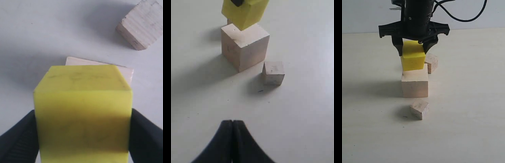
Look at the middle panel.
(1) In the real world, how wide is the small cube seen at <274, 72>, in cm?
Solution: The small cube seen at <274, 72>: about 5.0 cm.
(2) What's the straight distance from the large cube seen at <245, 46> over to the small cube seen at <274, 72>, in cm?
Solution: Approximately 8.4 cm.
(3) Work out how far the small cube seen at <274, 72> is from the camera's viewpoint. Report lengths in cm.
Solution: Maybe 40.6 cm.
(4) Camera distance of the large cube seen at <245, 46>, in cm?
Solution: Close to 39.6 cm.
